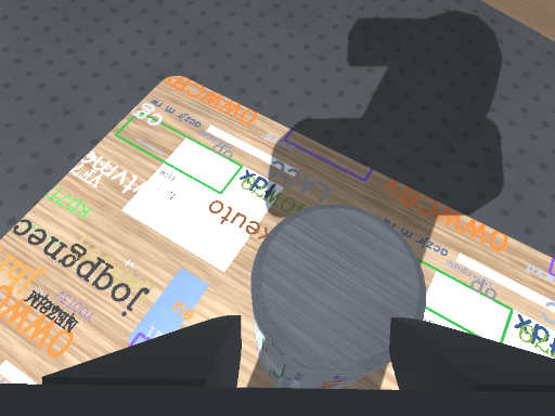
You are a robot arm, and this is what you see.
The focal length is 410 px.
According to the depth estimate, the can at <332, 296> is 5.9 inches from the camera.
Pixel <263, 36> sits 15.4 inches from the camera.
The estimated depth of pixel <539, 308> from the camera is 10.8 inches.
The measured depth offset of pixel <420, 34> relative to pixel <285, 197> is 3.5 inches.
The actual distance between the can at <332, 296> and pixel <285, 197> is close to 6.5 inches.
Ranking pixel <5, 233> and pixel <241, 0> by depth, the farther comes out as pixel <241, 0>.
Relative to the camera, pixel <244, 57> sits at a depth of 14.8 inches.
